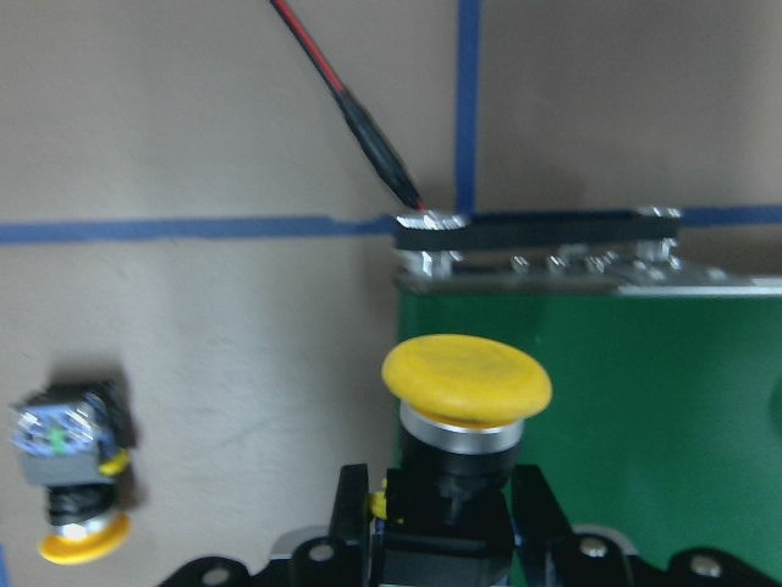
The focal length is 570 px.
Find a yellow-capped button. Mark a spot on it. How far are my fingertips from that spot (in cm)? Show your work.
Where the fingertips would meet: at (438, 499), depth ≈ 16.0 cm
Yellow-capped button: at (462, 379), depth ≈ 12.8 cm
Forward = object depth - fingertip depth = 12.8 - 16.0 = -3.2 cm
Right of the fingertips ≈ 0.3 cm
Down from the fingertips ≈ -3.9 cm
Total distance = √(forward² + right² + down²) = √((-3.2)² + 0.3² + (-3.9)²) = 5.1 cm
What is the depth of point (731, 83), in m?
0.27
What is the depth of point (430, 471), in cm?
12.9
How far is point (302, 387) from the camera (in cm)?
29.1
